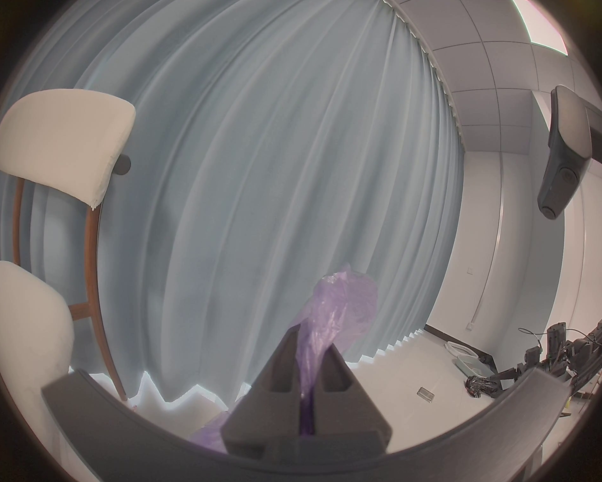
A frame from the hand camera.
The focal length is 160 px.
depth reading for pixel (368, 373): 0.809 m
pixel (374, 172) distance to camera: 0.590 m
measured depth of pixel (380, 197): 0.588 m
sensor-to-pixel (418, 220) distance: 0.862 m
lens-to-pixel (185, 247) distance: 0.297 m
